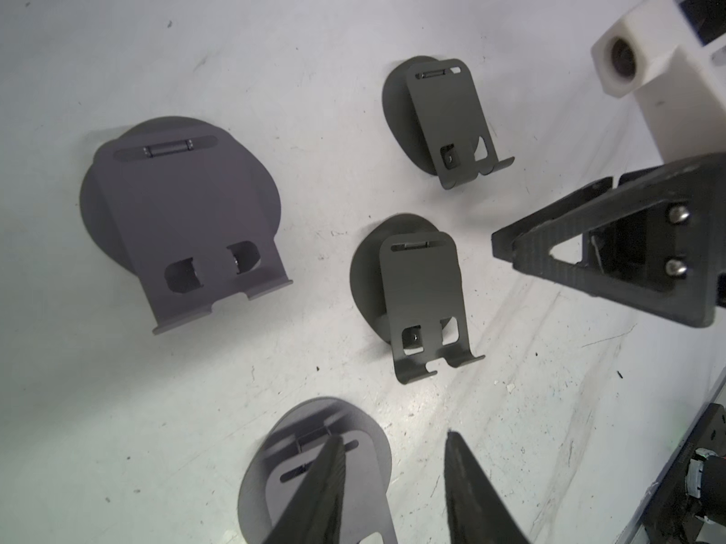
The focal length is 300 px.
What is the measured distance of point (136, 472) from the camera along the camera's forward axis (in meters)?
0.147

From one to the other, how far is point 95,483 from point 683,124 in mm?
317

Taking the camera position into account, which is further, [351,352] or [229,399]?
[351,352]

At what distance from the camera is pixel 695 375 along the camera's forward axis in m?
0.347

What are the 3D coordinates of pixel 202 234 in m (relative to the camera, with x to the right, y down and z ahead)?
(-0.074, -0.016, 0.148)

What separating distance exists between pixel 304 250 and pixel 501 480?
8.46 inches

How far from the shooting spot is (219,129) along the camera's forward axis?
0.509 feet

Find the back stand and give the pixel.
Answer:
(276,448)

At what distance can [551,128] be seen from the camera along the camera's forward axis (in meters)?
0.280

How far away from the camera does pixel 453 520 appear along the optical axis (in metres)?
0.078

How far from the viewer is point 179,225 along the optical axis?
0.145 m

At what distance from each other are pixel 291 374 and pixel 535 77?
319mm

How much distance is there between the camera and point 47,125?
14.6 centimetres

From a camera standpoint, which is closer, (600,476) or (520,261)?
(520,261)

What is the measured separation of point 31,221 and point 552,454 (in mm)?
358

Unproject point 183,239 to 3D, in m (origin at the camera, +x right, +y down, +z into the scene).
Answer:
(-0.081, -0.014, 0.145)

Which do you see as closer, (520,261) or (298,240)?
(520,261)

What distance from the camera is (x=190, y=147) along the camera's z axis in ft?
0.494
